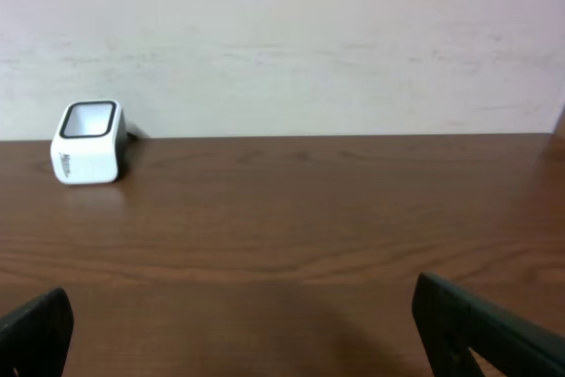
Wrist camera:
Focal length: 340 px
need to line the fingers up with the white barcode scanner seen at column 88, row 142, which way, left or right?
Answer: Left.
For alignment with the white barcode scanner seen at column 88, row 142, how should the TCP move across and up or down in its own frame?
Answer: Left by 19.9 centimeters; down by 6.4 centimeters.
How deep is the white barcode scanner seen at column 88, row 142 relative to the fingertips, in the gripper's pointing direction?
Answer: 36.8 centimeters.
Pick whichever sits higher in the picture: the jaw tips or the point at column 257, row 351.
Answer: The jaw tips.
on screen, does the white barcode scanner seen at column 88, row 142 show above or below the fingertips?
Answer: Above.
